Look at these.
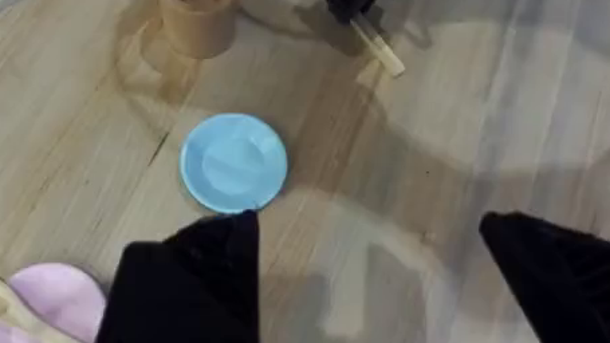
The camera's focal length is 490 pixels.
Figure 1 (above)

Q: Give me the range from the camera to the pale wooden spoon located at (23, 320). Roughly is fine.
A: about 29 centimetres
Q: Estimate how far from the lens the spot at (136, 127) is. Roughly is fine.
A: about 36 centimetres
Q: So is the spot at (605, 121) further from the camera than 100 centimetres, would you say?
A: no
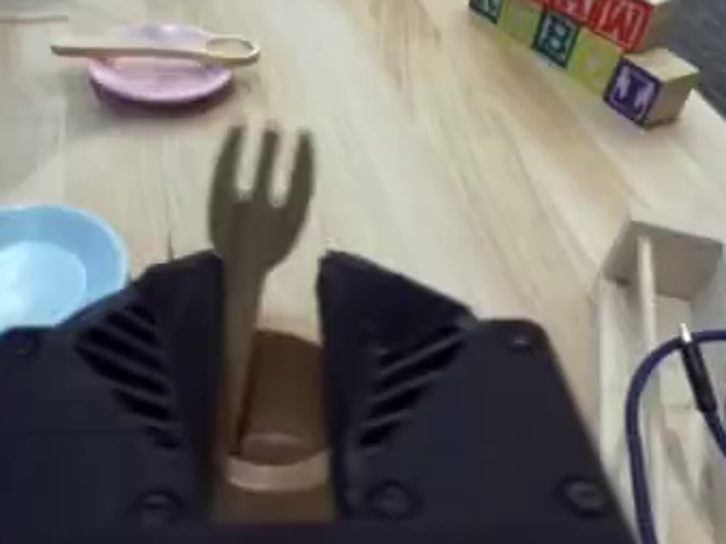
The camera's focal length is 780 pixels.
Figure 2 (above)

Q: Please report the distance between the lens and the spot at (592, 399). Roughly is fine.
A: about 30 centimetres
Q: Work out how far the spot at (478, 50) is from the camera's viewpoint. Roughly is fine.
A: about 48 centimetres
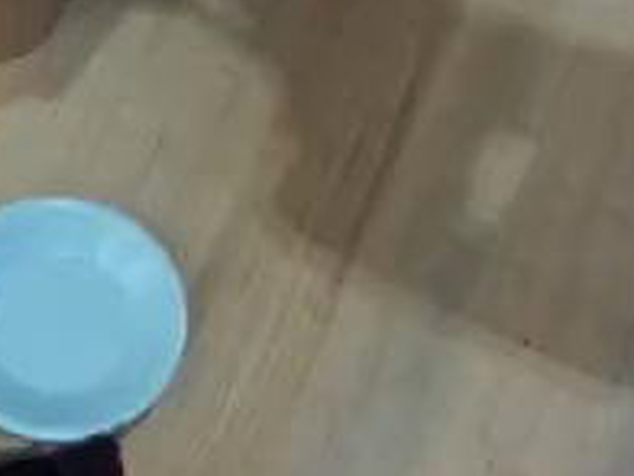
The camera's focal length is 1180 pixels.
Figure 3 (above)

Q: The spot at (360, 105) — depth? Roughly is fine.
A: about 42 centimetres
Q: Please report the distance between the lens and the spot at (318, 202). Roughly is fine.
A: about 40 centimetres
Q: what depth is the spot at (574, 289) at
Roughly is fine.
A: about 42 centimetres
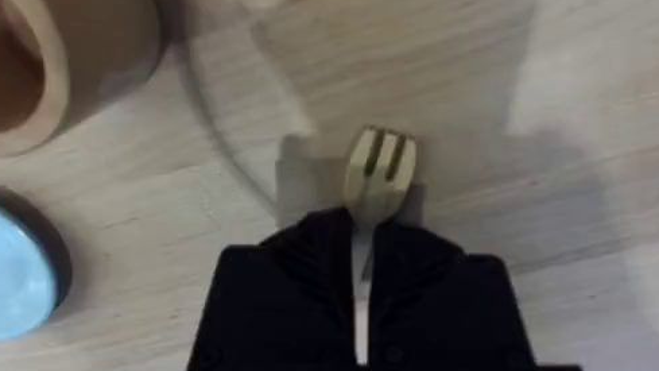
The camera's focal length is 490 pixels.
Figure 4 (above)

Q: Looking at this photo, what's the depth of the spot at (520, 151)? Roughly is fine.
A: about 19 centimetres
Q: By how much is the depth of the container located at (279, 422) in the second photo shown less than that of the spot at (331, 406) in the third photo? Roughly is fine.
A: 13 centimetres
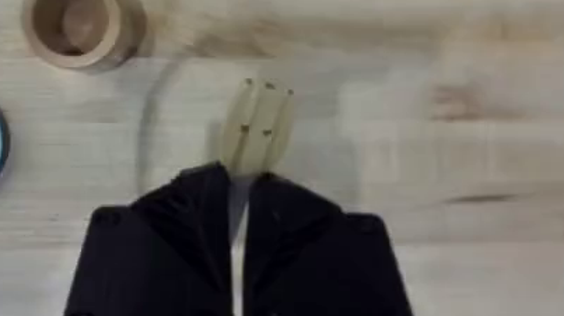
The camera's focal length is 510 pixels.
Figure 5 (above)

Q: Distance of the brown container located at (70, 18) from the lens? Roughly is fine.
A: about 32 centimetres
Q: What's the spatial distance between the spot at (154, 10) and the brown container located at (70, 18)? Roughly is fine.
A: about 6 centimetres
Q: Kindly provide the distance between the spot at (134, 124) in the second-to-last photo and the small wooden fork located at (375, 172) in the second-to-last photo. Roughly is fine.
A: about 10 centimetres
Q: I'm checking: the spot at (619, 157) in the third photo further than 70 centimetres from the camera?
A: no
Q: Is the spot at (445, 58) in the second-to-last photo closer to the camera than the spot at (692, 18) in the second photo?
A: yes
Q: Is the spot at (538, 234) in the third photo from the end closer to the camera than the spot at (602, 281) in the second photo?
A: no
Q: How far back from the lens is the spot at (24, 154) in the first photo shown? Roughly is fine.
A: about 34 centimetres
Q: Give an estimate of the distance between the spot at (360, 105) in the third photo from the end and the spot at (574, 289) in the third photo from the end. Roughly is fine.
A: about 10 centimetres
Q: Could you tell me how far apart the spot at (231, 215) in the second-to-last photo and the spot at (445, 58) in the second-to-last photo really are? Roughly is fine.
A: about 11 centimetres
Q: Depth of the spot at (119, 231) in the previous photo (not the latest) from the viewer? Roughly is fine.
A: about 22 centimetres
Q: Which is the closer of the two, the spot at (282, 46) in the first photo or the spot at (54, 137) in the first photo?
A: the spot at (54, 137) in the first photo
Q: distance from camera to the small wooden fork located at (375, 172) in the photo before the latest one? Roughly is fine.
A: about 20 centimetres
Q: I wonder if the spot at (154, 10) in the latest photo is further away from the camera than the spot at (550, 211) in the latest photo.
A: no
